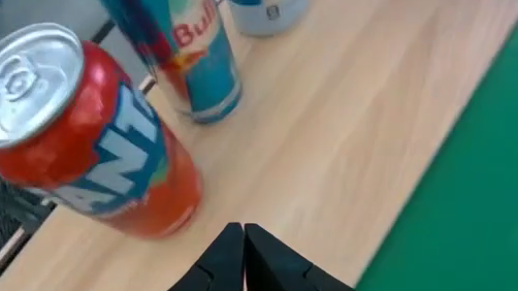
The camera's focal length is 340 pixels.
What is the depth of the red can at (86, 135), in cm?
13.7
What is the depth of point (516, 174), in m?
0.214
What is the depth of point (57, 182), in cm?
13.0
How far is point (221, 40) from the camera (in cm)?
19.3
